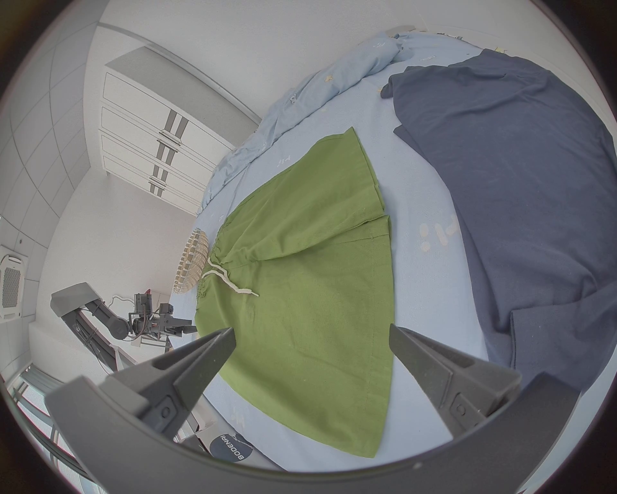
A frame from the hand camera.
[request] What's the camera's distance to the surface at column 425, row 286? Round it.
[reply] 14 centimeters
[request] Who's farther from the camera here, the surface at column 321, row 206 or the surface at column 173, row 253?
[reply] The surface at column 173, row 253
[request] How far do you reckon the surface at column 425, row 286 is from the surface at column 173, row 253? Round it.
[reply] 328 centimeters
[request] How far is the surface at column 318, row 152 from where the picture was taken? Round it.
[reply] 33 centimeters
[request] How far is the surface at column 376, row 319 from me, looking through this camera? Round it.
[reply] 15 centimeters
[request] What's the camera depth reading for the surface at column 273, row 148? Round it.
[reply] 59 centimeters
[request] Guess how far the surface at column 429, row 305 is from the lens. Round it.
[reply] 13 centimeters
